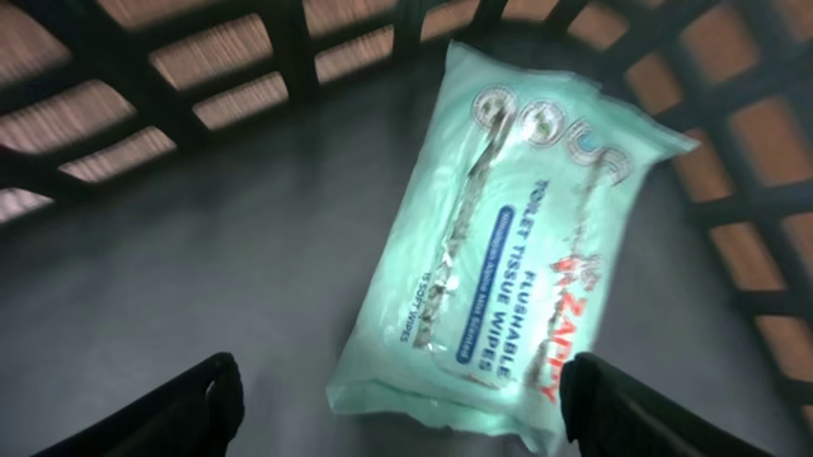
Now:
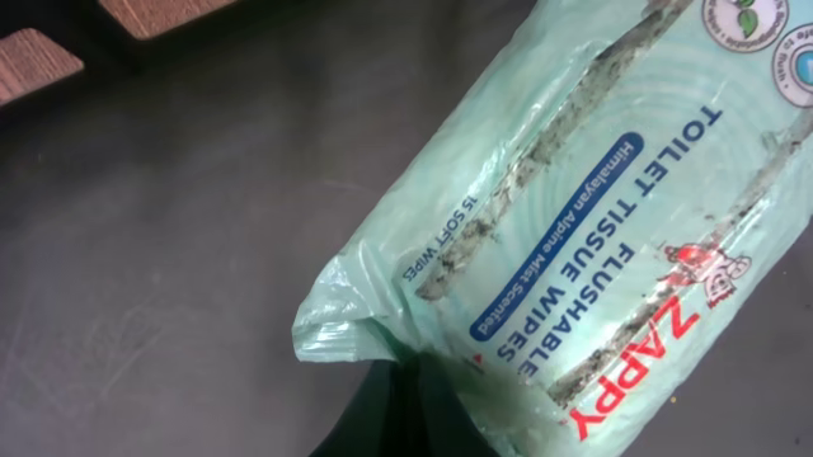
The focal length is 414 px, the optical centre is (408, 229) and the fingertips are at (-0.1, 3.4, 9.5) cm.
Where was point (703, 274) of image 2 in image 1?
[577, 273]
